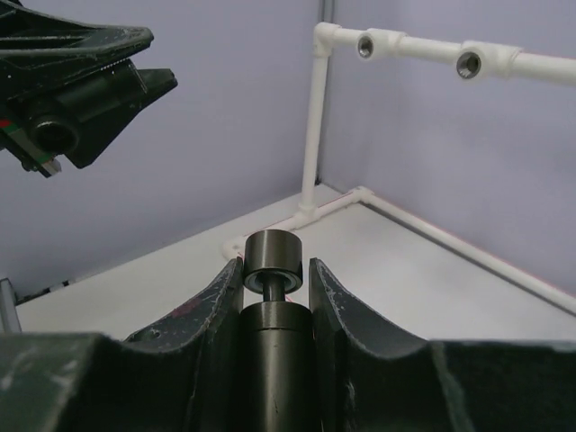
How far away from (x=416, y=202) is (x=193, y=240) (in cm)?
49.7

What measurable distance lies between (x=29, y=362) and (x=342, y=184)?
947 mm

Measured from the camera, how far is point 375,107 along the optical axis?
79.4 centimetres

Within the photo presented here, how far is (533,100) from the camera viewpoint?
0.56 metres

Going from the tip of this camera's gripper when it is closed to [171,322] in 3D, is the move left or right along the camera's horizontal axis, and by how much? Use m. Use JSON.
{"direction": "left", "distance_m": 0.023}

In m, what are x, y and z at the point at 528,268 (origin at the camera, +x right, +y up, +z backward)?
(0.453, -0.093, -0.657)

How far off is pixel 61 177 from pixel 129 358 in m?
0.68

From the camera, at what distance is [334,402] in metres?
0.03

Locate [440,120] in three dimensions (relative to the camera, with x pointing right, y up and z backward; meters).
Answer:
(0.300, 0.195, -0.690)

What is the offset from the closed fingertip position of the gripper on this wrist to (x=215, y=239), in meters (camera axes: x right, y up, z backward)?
(-0.146, -0.023, -0.581)

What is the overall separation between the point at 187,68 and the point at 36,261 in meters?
0.44

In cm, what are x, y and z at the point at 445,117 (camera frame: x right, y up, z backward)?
(30.5, 19.7, -68.0)

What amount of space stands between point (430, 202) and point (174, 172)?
1.813 feet

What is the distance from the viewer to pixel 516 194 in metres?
0.63

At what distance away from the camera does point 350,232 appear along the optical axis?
30.26 inches

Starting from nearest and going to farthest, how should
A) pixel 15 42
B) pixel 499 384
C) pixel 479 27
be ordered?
pixel 499 384
pixel 15 42
pixel 479 27

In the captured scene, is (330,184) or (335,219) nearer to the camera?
(335,219)

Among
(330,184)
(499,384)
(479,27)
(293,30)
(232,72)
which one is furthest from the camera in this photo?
(330,184)

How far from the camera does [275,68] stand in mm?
775

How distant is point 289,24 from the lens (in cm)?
74.7

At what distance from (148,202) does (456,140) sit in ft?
2.05

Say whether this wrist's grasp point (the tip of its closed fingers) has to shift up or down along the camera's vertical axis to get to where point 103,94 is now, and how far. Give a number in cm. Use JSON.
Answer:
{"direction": "up", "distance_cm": 8.6}

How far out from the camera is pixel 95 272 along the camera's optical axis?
69.2 cm

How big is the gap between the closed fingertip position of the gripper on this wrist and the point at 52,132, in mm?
139

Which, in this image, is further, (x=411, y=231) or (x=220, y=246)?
(x=411, y=231)

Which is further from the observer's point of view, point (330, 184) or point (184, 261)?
point (330, 184)

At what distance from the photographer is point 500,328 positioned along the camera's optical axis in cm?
56.3
